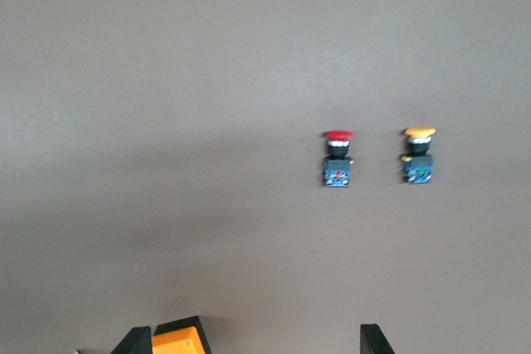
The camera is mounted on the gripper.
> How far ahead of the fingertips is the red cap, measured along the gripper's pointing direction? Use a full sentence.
Only counting the approach direction, the red cap is forward of the fingertip plane by 33.7 cm.
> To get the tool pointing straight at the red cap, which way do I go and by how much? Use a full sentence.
For the TCP to aim directly at the red cap, the required in-plane correction is 9.1 cm right and 11.4 cm up.
